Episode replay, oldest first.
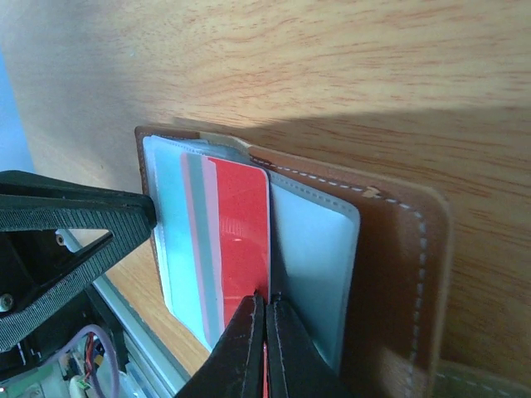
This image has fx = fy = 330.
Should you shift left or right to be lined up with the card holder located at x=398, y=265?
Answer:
Right.
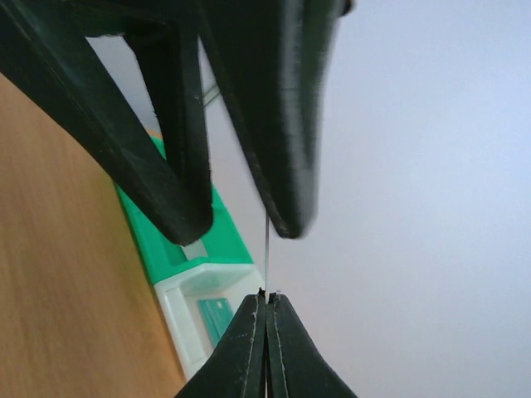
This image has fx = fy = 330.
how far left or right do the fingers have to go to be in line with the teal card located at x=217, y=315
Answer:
Left: 0.074 metres.
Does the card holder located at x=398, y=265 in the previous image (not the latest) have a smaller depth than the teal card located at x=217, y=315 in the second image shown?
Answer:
Yes.
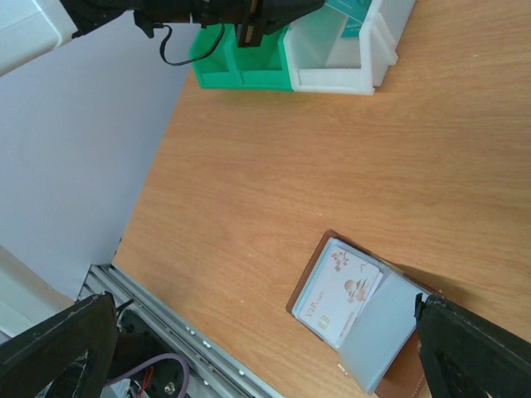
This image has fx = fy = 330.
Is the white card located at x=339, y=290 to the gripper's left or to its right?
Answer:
Right.
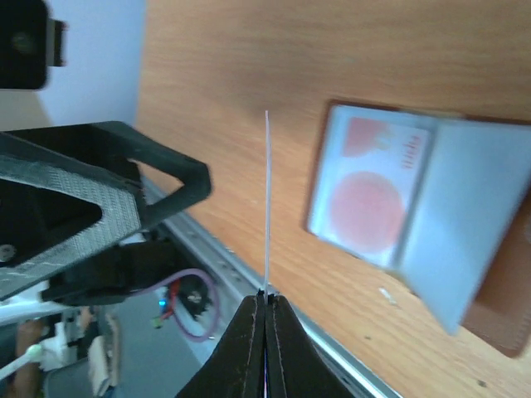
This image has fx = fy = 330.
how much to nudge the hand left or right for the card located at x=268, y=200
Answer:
Right: 0.002 metres.
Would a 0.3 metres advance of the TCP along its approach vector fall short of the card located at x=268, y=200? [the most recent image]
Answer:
No.
